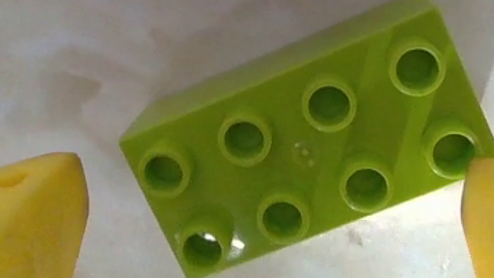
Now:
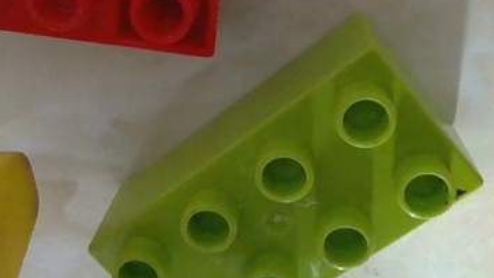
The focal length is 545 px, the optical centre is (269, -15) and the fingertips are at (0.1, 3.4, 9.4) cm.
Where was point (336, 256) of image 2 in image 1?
[355, 197]
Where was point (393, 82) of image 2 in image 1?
[447, 43]
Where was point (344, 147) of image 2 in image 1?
[390, 90]
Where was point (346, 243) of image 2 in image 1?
[367, 186]
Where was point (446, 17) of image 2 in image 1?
[485, 5]
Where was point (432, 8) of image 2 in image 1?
out of view
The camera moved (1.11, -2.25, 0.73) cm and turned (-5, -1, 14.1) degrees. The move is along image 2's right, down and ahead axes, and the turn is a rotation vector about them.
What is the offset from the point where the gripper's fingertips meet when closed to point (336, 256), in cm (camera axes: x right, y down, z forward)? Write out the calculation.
Same point in image 1: (355, 197)
Lens distortion: small
Without the rotation = (355, 197) rotated by (5, 1, -14.1) degrees = (404, 118)
Shift in y = 118 - 256 = -138 px
Pixels from centre = 118 - (-15) = 133 px
Depth = (focal length × move down - pixels from centre × move ahead) / shift = (545 × (-2.25) - 133 × 0.73) / (-138) = (-1226.25 - 97.09) / (-138) = -1323.34 / (-138) = 9.6 cm
Right of the camera = (x - centre x) × depth / focal length = (336 - 269) × 9.6 / 545 = 1.2 cm
Down from the camera = (y - centre y) × depth / focal length = (256 - (-15)) × 9.6 / 545 = 4.8 cm
Offset = (right, down, depth) - fingertips = (1.2, 4.8, 9.6) - (0.1, 3.4, 9.4) = (1.1, 1.4, 0.2) cm
Between the fingers? maybe
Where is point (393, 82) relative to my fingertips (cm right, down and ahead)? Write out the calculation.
Same point in image 1: (447, 43)
Lens distortion: small
Without the rotation = (447, 43) rotated by (5, 1, -14.1) degrees = (460, -50)
Shift in y = -50 - 82 = -132 px
Pixels from centre = -50 - (-15) = -35 px
Depth = (focal length × move down - pixels from centre × move ahead) / shift = (545 × (-2.25) - (-35) × 0.73) / (-132) = (-1226.25 - (-25.55)) / (-132) = -1200.7 / (-132) = 9.1 cm
Right of the camera = (x - centre x) × depth / focal length = (393 - 269) × 9.1 / 545 = 2.1 cm
Down from the camera = (y - centre y) × depth / focal length = (82 - (-15)) × 9.1 / 545 = 1.6 cm
Offset = (right, down, depth) - fingertips = (2.1, 1.6, 9.1) - (0.1, 3.4, 9.4) = (2.0, -1.8, -0.3) cm
Between the fingers? maybe
